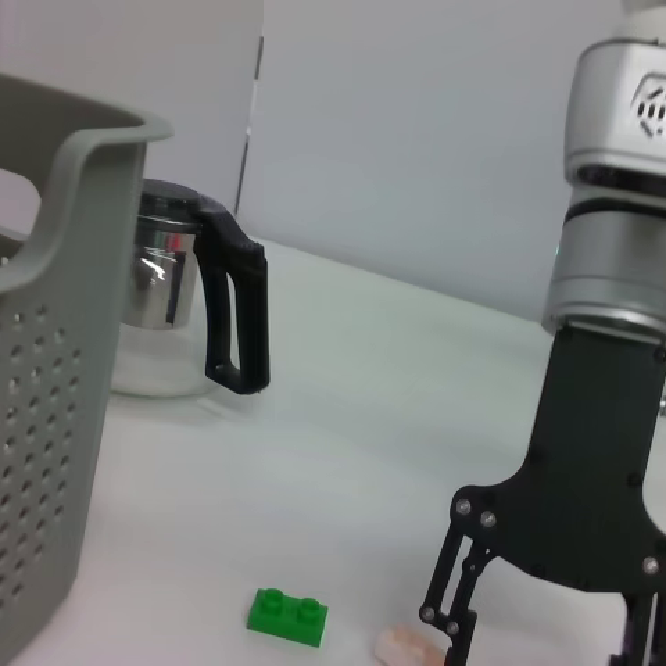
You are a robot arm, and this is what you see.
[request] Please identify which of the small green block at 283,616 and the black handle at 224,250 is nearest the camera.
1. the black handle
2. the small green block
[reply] 2
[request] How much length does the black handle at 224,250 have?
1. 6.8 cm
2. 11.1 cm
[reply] 2
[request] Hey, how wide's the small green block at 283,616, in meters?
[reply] 0.016 m
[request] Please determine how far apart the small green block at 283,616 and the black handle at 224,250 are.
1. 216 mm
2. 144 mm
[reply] 1
